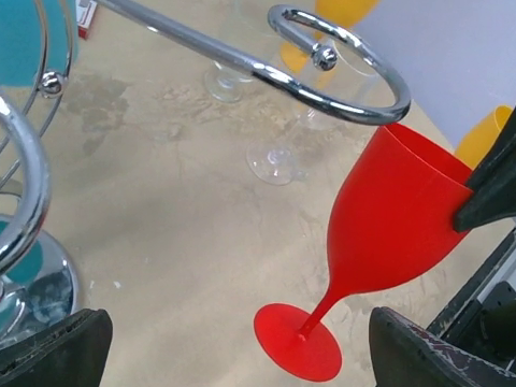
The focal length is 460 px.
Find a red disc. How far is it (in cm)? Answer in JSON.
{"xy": [306, 355], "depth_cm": 33.2}
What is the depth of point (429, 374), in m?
0.095
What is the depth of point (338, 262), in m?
0.294
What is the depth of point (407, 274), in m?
0.276
